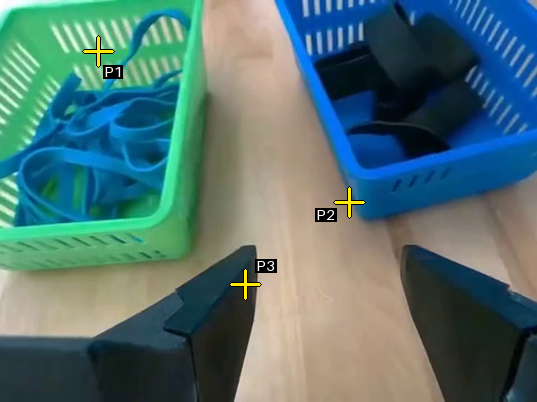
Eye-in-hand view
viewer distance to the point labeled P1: 22.7 centimeters
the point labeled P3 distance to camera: 9.1 centimeters
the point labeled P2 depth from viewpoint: 18.4 centimeters
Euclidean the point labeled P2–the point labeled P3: 10.6 centimeters
